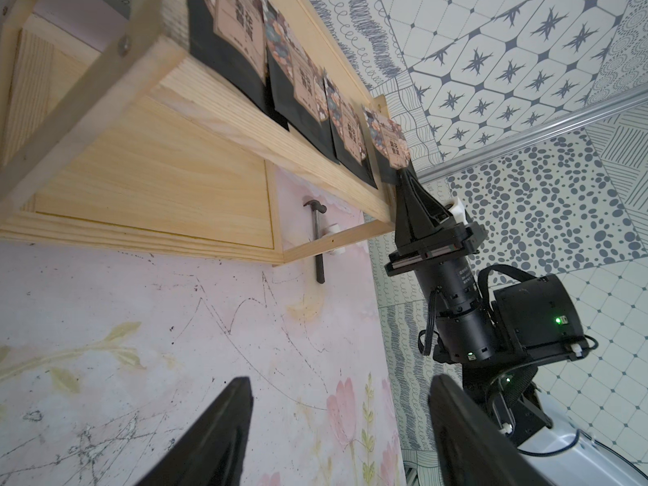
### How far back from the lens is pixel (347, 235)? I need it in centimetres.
37.8

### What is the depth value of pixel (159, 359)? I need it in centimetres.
27.9

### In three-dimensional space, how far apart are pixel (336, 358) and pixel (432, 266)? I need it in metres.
0.328

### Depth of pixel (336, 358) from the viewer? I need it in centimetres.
53.4

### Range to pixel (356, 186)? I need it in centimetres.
23.9

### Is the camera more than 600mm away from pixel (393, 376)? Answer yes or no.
yes

